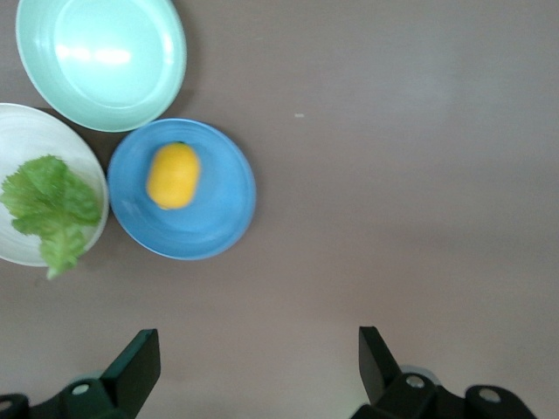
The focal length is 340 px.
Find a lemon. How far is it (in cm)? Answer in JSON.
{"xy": [173, 175], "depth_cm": 41.2}
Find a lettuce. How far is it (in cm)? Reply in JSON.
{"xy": [52, 210], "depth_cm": 43.7}
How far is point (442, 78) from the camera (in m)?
0.432
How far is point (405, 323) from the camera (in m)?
0.545
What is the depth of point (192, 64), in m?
0.428
